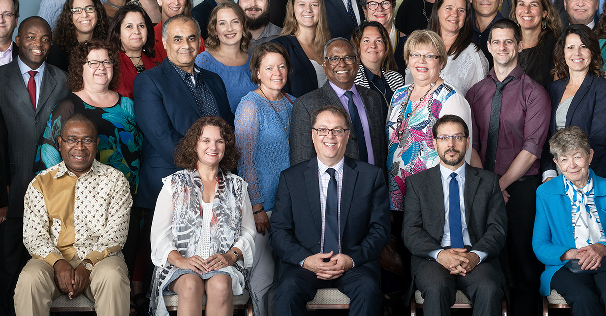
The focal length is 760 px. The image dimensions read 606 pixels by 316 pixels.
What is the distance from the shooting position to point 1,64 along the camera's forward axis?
459 centimetres

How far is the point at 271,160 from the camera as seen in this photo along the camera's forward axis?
4.11 meters

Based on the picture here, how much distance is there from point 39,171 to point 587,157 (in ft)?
9.31

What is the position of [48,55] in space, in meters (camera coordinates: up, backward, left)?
(0.59, -4.53, 1.47)

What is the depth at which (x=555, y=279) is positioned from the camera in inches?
144

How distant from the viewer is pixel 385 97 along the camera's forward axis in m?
4.29

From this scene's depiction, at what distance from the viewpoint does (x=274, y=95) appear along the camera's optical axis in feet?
13.6

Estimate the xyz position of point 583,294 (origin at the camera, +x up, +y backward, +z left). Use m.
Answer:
(-0.65, -3.54, -1.33)

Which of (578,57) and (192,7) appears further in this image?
(192,7)

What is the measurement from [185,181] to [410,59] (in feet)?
4.42

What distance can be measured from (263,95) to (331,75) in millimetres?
382

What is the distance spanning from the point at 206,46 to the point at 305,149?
0.97 m

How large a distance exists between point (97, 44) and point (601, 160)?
2768 mm

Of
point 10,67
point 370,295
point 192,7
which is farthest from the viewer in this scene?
point 192,7

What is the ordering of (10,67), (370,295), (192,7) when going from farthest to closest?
(192,7) → (10,67) → (370,295)

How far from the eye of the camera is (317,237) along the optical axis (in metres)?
3.81

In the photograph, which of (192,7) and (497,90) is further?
(192,7)

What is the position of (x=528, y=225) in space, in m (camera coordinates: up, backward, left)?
(-0.36, -4.00, -1.21)

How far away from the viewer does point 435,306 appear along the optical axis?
3.57 metres

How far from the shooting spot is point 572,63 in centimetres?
405

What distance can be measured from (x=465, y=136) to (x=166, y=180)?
1.50 m

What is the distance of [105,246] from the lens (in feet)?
12.6

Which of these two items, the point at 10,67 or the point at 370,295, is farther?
the point at 10,67
